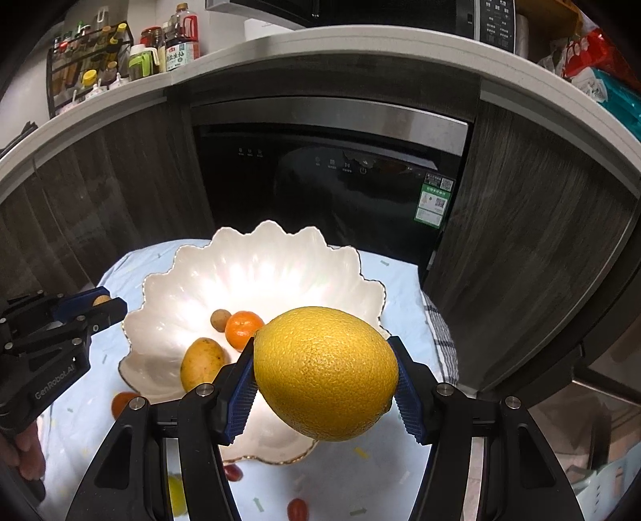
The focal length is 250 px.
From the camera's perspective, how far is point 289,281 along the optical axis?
0.315 m

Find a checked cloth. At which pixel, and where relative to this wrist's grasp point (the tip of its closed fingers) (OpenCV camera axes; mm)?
[445,341], offset (149, 43, 143)

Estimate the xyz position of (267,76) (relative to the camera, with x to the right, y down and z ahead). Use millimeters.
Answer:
(-96, -341, 312)

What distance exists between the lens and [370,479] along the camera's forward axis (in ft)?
0.544

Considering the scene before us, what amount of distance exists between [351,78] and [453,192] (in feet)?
0.732

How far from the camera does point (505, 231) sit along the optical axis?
11.74 inches

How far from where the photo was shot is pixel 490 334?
434 mm

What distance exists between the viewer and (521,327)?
0.375 meters

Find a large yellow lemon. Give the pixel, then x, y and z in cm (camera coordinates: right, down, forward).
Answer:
(325, 371), at (0.1, 3.0, 7.4)

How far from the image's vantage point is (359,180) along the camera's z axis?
37.9 centimetres

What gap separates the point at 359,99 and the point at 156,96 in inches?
18.93

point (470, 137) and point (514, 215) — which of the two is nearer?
point (470, 137)

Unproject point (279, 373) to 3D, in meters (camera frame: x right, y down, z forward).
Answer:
(-0.015, 0.033, 0.078)

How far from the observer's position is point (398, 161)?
1.070 ft

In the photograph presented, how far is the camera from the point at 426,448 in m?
0.181

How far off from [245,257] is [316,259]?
0.096 metres

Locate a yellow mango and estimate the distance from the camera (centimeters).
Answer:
[201,363], 20.9 centimeters

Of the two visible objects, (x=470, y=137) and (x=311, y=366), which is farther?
(x=470, y=137)

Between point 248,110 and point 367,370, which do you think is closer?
point 367,370

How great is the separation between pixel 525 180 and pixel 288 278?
14.01 inches
